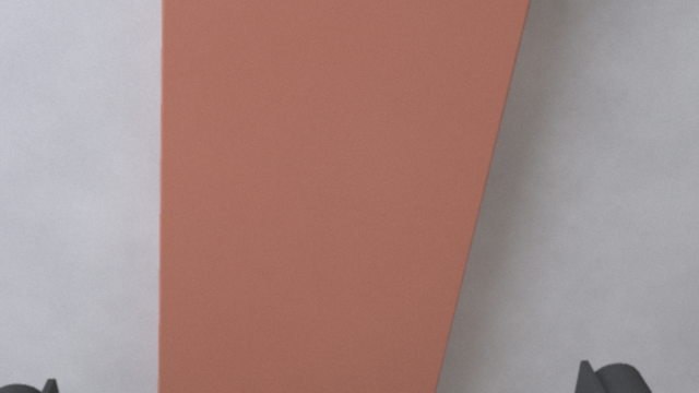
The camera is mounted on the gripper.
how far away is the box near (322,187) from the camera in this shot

20.8 cm

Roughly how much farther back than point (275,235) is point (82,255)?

3.3 cm

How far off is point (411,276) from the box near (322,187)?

4.5 cm

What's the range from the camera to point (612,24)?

22.0 cm

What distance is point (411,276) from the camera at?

22.4 cm

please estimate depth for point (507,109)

23.1 cm

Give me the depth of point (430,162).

20.6 cm

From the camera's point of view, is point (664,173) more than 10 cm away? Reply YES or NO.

YES

